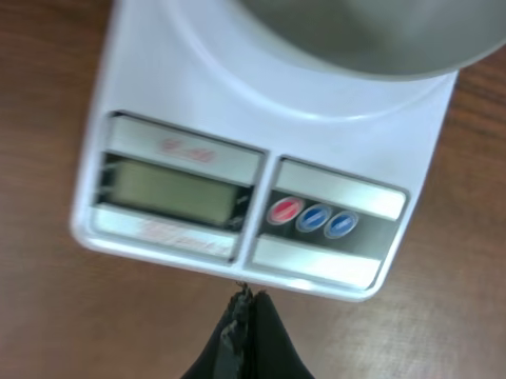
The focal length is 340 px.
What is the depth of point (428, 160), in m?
0.166
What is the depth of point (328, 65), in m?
0.089
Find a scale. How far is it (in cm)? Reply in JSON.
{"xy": [255, 156], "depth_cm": 15.2}
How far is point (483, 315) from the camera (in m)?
0.210
